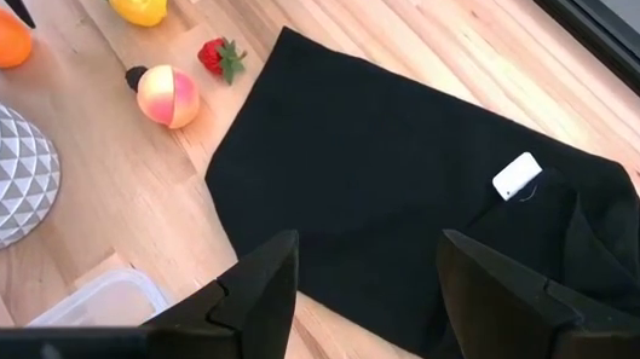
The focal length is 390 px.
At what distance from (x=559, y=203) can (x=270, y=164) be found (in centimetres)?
25.5

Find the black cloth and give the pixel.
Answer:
(432, 237)

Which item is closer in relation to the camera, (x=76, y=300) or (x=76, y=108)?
(x=76, y=300)

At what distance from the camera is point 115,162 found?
1.196 feet

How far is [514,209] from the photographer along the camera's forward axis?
13.07 inches

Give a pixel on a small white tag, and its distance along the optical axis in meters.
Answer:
(517,177), 0.343 meters

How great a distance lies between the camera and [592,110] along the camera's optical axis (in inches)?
14.55

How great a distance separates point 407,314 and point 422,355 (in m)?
0.03

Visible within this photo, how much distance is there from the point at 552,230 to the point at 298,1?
331 millimetres

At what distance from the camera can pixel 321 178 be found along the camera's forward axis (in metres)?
0.35

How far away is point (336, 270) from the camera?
0.33 m

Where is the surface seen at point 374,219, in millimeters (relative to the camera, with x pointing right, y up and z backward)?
(47, -34, -338)

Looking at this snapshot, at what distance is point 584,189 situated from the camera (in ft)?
1.10

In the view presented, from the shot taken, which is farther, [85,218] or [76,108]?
[76,108]

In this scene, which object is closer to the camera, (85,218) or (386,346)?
(386,346)

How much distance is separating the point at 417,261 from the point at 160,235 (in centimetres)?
22.0

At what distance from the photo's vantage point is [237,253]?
33.0cm

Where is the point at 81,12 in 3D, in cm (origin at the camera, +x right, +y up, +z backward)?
(-24.7, 17.4, -41.7)

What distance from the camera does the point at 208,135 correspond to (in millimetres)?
370
